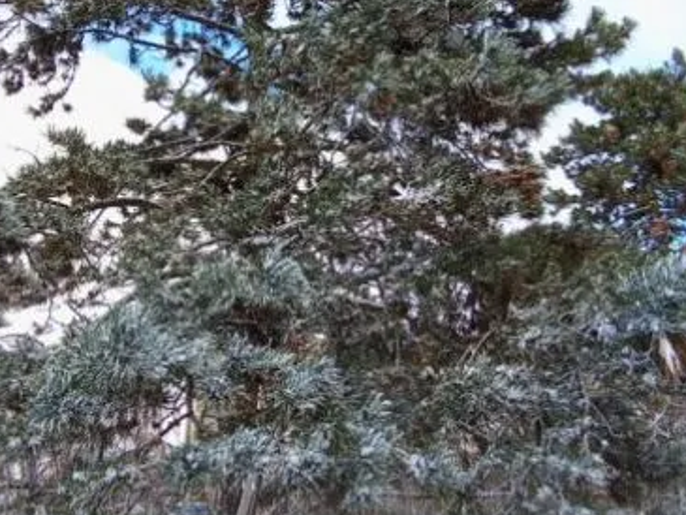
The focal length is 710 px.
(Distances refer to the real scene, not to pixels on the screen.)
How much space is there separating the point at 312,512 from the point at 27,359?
1.54 m

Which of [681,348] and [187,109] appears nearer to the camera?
[681,348]

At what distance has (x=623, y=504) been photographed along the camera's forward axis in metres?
3.86

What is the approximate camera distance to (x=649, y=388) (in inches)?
124

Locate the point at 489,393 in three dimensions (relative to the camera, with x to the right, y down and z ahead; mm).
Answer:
(640, 596, 3327)

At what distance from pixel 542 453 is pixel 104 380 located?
184cm

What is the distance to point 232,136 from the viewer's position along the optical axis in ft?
16.8

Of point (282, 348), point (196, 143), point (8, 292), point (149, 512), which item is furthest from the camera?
point (196, 143)

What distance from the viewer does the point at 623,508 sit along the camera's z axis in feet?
12.6

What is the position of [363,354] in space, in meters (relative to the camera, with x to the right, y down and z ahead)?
(0.11, 0.57, 4.38)

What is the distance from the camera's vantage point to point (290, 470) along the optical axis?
105 inches

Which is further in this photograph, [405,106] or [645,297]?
[405,106]

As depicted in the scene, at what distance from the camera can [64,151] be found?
14.3 ft

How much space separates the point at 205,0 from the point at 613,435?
149 inches

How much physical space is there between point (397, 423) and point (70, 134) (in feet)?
8.80

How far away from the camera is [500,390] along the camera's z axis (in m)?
3.30

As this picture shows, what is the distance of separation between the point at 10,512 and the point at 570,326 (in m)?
2.51

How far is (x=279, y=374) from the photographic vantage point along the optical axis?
9.99 ft

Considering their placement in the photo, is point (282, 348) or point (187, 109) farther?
point (187, 109)

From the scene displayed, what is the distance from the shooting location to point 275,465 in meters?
2.68

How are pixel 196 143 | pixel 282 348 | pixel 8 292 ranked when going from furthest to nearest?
1. pixel 196 143
2. pixel 8 292
3. pixel 282 348

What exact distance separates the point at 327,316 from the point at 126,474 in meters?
1.40

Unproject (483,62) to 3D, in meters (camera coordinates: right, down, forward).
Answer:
(0.72, -1.02, 3.72)
